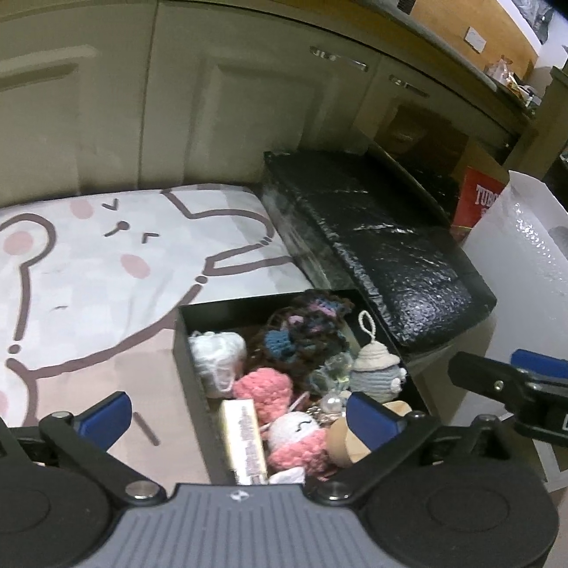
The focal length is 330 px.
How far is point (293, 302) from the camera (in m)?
0.291
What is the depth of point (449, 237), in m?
0.415
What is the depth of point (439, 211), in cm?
40.4
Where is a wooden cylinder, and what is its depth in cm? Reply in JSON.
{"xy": [344, 441], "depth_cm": 22.0}
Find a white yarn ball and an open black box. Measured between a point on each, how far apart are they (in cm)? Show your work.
White yarn ball: pixel (216, 350), depth ≈ 25.9 cm
Open black box: pixel (181, 345), depth ≈ 26.2 cm
Difference across the image ≈ 2.8 cm
Depth difference = 26.2 - 25.9 = 0.3 cm
Straight-line distance = sqrt(difference across the image^2 + depth difference^2) = sqrt(2.8^2 + 0.3^2) = 2.8 cm
